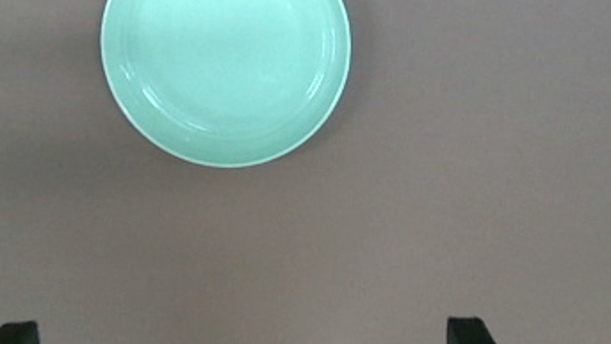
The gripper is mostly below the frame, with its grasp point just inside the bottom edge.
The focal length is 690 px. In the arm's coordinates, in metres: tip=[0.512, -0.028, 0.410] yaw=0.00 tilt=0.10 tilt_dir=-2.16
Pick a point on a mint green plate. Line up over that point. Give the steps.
Mint green plate: pixel (227, 43)
Where the gripper would land: (298, 54)
Offset right in the image ~ -0.059 m
Offset up in the image ~ 0.009 m
Image right, in the arm's axes = (cos(yaw), sin(yaw)) = (cos(0.00), sin(0.00)) = (1.000, 0.000)
Image up, in the arm's axes = (-sin(yaw), cos(yaw)) = (0.000, 1.000)
Move = offset right * image right + offset up * image up = -0.059 * (1.000, 0.000) + 0.009 * (0.000, 1.000) = (-0.059, 0.009) m
New position = tip + move = (0.512, -0.028) + (-0.059, 0.009) = (0.453, -0.019) m
Distance to move = sqrt((-0.059)**2 + 0.009**2) = 0.060 m
Lined up before moving (within 0.02 m)? 0.060 >= 0.02, so no
